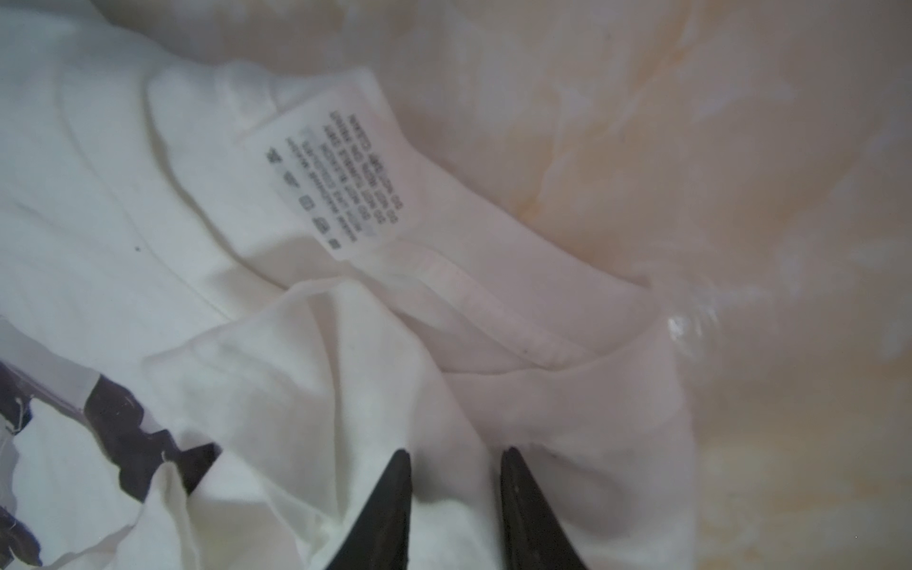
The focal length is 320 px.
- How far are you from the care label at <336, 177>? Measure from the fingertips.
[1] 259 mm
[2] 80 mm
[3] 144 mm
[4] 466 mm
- 2
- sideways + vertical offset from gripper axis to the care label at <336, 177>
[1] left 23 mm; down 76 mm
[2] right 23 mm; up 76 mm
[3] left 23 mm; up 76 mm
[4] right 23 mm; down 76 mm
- 3
